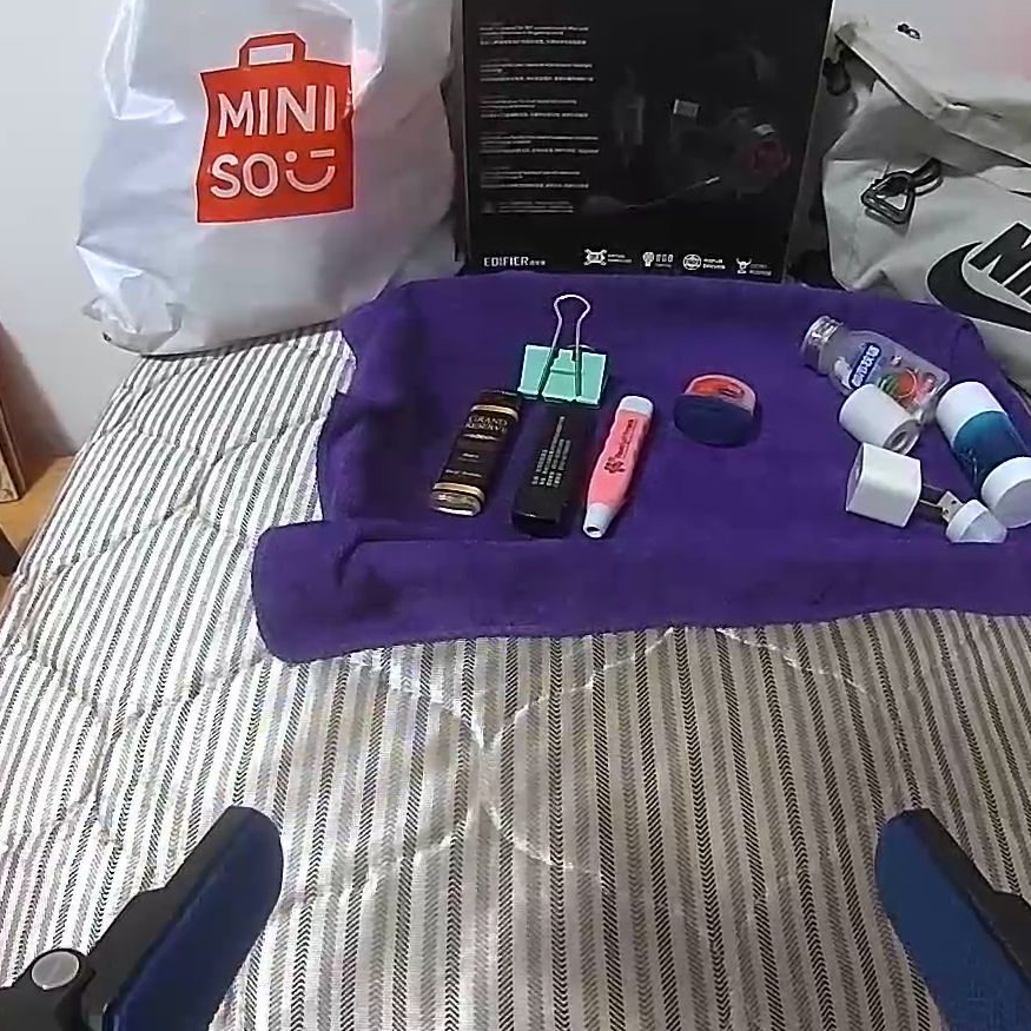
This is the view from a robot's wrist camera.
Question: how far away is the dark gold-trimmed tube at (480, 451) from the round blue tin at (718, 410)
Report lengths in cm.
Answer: Best guess: 11.2 cm.

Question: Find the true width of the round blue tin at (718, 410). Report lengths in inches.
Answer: Around 1.6 in, I'd say.

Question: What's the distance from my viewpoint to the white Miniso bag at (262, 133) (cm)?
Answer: The depth is 28.1 cm.

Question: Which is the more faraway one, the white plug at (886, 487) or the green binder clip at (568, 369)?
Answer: I think the green binder clip.

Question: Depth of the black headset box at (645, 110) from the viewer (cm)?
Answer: 34.8 cm, roughly.

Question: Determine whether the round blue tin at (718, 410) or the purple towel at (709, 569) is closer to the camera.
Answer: the purple towel

